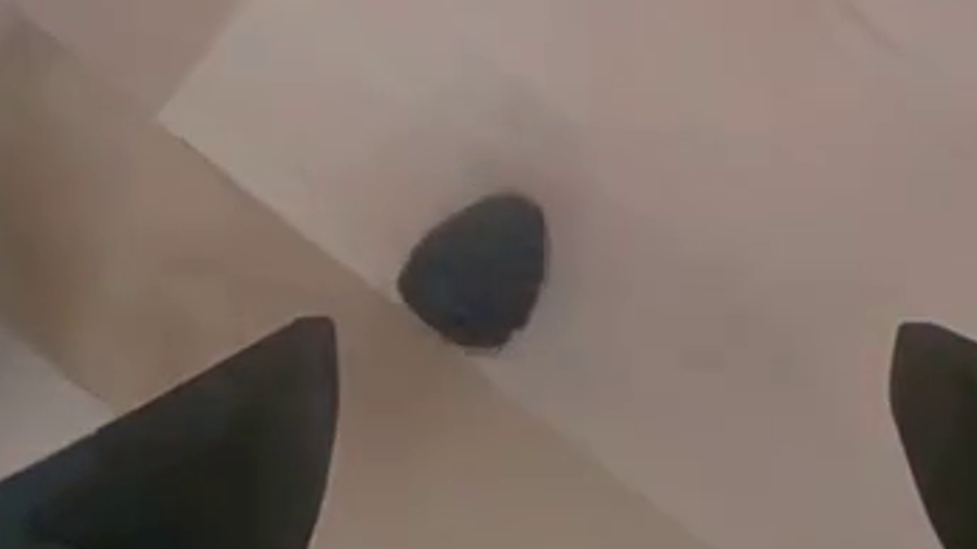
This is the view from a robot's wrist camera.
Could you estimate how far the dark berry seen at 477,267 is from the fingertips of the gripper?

About 5.5 centimeters

